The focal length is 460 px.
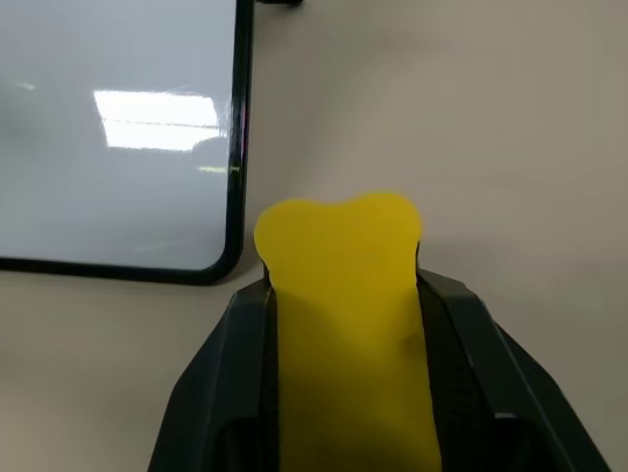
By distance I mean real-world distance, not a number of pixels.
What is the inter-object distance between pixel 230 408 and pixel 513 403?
3.8 centimetres

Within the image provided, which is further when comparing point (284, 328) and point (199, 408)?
point (284, 328)

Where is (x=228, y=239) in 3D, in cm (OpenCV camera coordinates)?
(-2.1, 0.1, 11.5)

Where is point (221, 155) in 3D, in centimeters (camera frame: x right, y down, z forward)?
(-2.3, -2.0, 11.5)

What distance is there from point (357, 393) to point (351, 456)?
0.011 m

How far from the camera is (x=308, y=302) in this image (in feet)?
0.296

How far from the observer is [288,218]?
3.82 inches

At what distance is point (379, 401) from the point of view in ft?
0.273

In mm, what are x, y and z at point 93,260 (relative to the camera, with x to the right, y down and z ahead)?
(-55, 6, 113)

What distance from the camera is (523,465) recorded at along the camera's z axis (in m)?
0.062

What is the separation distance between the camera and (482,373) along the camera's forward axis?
2.54 inches

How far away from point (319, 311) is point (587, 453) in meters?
0.048

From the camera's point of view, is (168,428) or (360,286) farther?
(360,286)

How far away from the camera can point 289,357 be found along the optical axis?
0.086 metres

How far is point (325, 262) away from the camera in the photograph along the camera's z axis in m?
0.093

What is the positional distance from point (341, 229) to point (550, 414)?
0.164 feet

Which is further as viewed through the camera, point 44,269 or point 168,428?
point 44,269

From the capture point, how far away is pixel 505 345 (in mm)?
69

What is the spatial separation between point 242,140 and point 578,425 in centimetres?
9.1

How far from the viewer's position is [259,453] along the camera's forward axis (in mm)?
61
